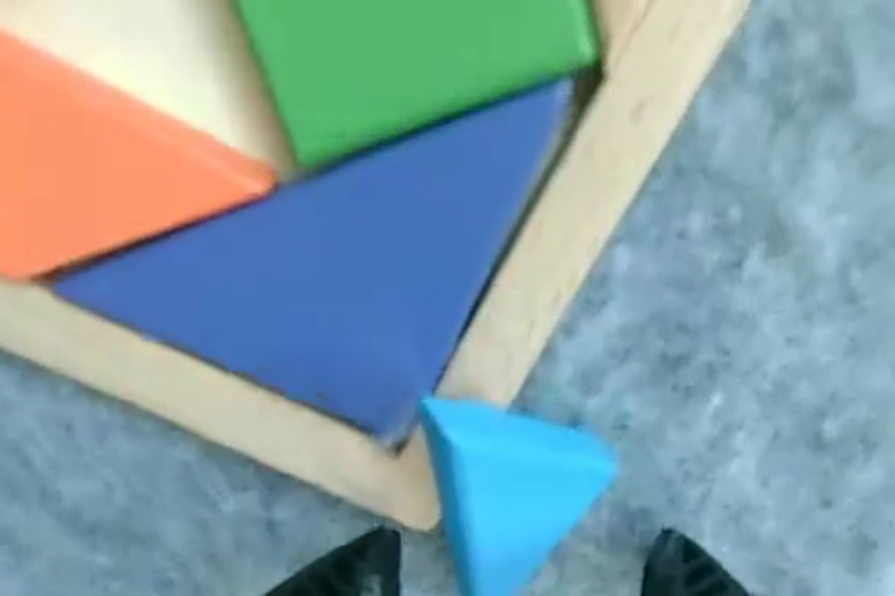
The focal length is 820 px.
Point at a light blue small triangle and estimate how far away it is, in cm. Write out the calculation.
Pixel: (518, 480)
Opposite edges: (444, 515), (613, 478)
Size in the image = sqrt((613 - 444)**2 + (515 - 478)**2) = 173 px
Physical size ~ 2.3 cm
Depth = focal length * physical size / size in the image = 820 * 2.3 / 173 = 10.9 cm
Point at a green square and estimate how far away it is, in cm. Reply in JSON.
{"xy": [373, 53], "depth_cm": 8.7}
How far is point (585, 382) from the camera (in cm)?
11.2
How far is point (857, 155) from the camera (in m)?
0.099
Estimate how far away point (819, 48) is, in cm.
9.4
